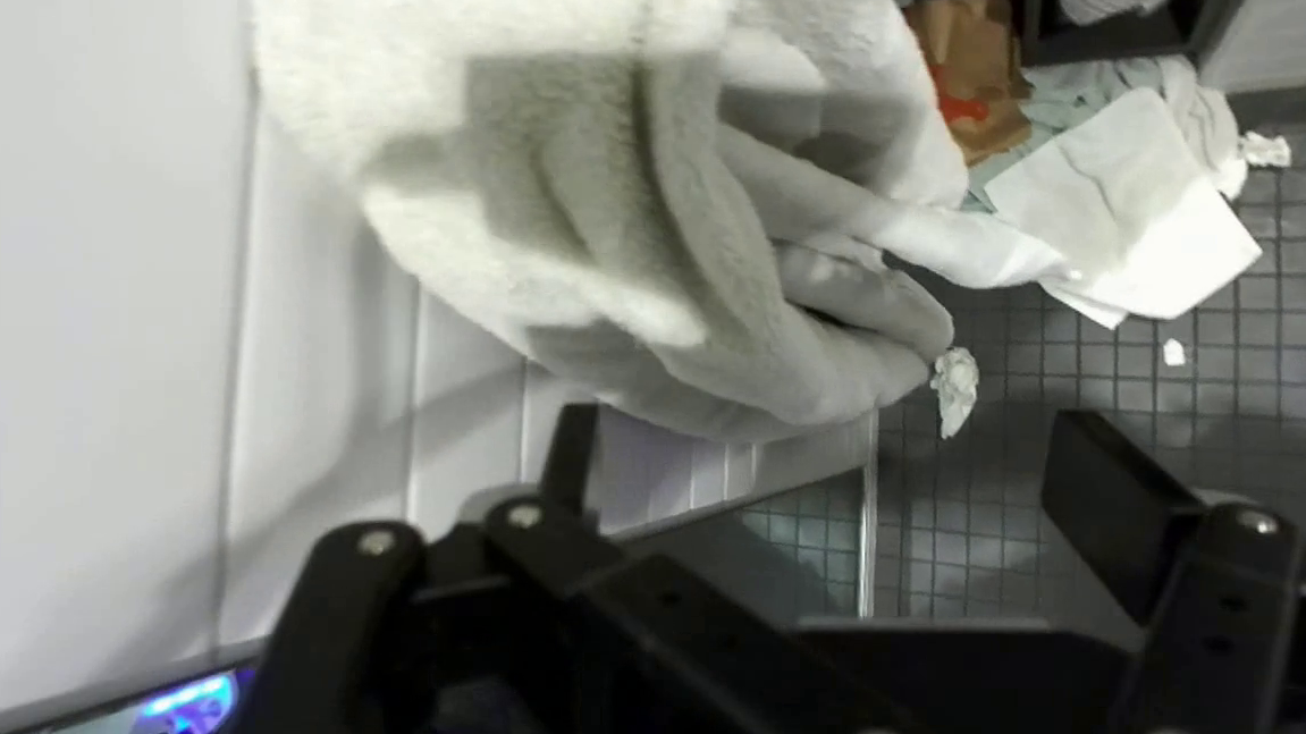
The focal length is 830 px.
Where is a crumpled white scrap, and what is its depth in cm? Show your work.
Position in the image: (955, 390)
Opposite edges: (954, 347), (954, 436)
Size in the image = 436 − 347 = 89 px
True size ≈ 15.5 cm
Distance = focal length × true size / size in the image = 830 × 15.5 / 89 = 144.6 cm
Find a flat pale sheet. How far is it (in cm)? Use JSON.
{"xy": [1149, 205], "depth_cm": 125.5}
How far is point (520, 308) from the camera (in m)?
0.25
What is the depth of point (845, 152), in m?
0.36
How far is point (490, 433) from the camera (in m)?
0.34
